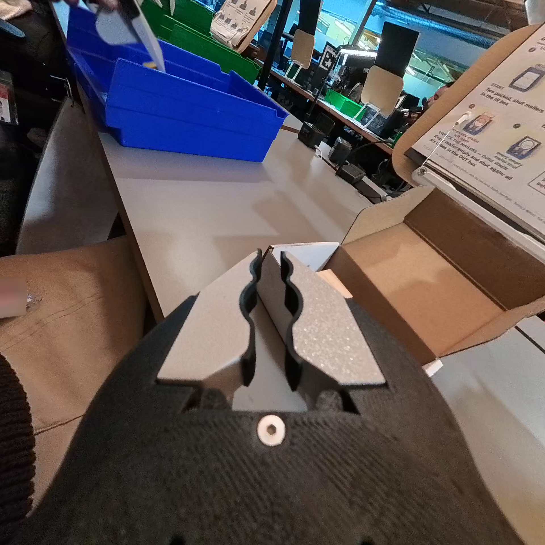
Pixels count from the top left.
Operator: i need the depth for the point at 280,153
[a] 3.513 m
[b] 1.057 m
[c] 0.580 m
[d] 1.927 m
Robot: c
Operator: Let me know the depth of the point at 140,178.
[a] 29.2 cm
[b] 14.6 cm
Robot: a
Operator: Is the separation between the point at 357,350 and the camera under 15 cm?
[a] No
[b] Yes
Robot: b
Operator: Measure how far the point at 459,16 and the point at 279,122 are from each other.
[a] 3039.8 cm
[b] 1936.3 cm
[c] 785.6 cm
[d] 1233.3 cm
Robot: c
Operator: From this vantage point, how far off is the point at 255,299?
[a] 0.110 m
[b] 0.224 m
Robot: a
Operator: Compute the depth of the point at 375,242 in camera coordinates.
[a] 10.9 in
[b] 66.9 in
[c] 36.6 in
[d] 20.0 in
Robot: a
